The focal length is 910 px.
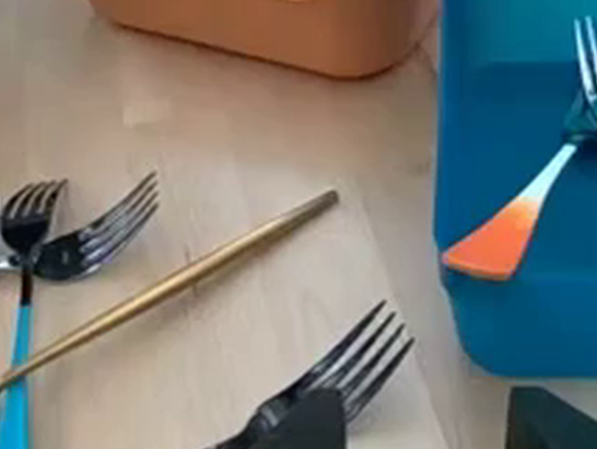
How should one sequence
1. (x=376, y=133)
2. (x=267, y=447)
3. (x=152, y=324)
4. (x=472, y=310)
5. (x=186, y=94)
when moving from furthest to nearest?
(x=186, y=94) → (x=376, y=133) → (x=152, y=324) → (x=472, y=310) → (x=267, y=447)

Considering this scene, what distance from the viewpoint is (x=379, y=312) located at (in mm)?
339

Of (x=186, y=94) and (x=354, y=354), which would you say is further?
(x=186, y=94)

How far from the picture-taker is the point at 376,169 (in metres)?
0.388

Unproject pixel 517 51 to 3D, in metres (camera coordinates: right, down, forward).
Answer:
(0.098, -0.076, 0.412)

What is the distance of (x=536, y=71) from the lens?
411mm

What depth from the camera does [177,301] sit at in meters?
0.358

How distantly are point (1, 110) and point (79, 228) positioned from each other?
0.097m

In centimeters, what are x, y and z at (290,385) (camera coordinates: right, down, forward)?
(-0.3, 5.7, 32.1)

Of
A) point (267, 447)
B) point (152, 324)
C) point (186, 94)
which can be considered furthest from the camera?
point (186, 94)

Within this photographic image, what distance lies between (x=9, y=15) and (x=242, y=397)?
28.6 cm

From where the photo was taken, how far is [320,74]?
434 millimetres

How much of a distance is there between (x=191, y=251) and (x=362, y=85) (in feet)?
0.379

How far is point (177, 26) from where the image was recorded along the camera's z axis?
0.448 meters

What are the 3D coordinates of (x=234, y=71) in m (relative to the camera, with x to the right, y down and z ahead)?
(-0.030, -0.072, 0.445)

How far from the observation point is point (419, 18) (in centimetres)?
41.0

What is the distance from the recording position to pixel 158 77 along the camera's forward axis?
0.451 m

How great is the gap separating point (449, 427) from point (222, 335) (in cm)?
9.2

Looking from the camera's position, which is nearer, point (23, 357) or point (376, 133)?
point (23, 357)

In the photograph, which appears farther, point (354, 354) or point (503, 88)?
point (503, 88)

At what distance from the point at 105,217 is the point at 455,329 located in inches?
6.02

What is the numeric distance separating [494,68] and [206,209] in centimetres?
14.4

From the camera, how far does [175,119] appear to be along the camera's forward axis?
1.404 ft
